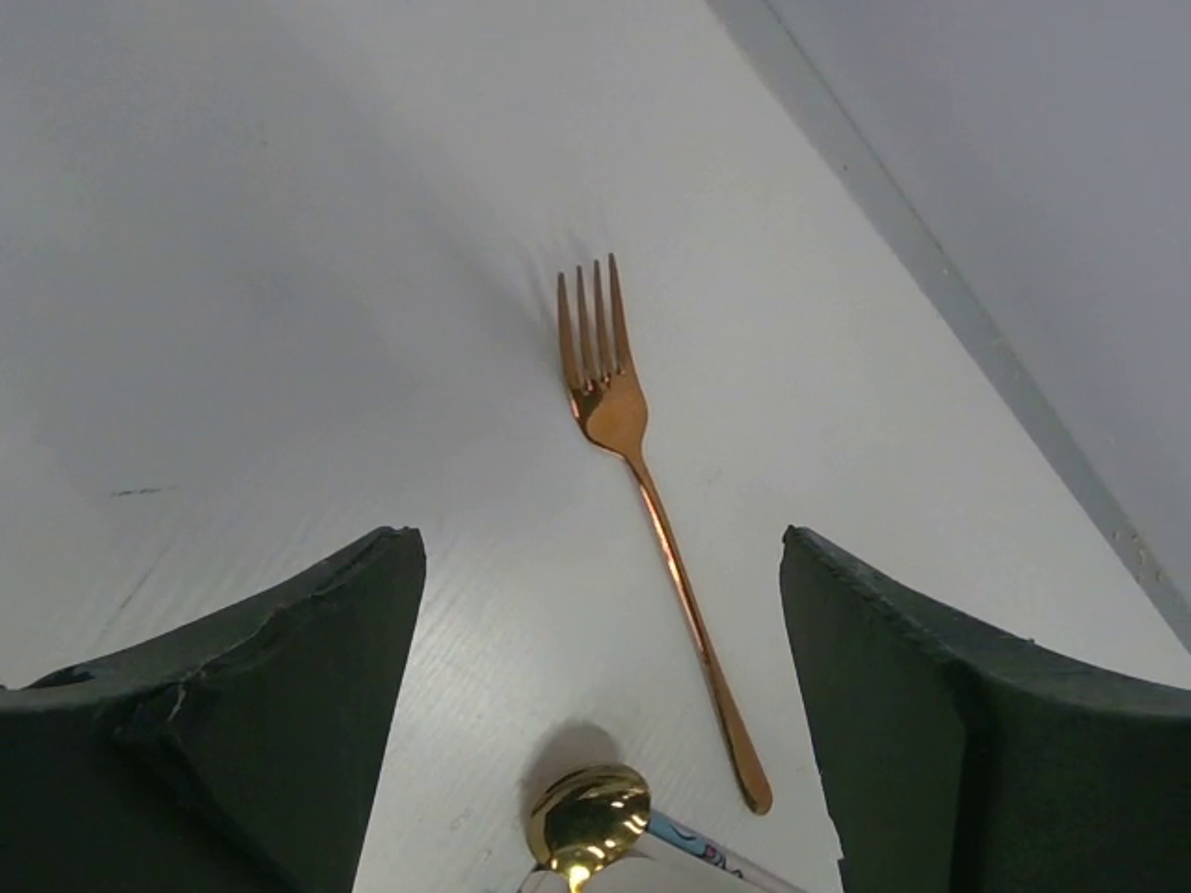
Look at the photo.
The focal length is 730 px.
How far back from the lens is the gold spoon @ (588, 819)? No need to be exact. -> Its depth is about 222 mm.
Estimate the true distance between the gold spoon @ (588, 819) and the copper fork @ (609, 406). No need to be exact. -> About 126 mm.
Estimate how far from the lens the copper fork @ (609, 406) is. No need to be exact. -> It's roughly 225 mm from the lens.
